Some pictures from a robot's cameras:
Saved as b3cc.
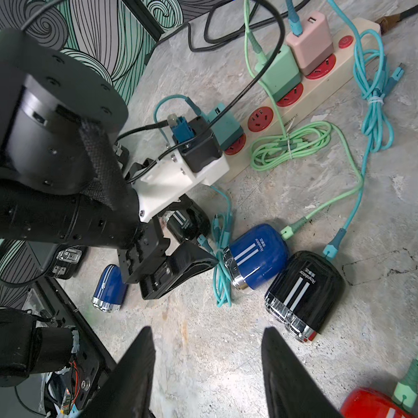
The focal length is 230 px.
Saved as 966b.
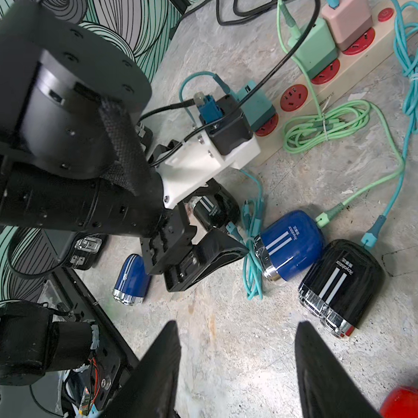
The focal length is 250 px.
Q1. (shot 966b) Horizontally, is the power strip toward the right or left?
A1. right

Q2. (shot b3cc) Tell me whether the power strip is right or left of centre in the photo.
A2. right

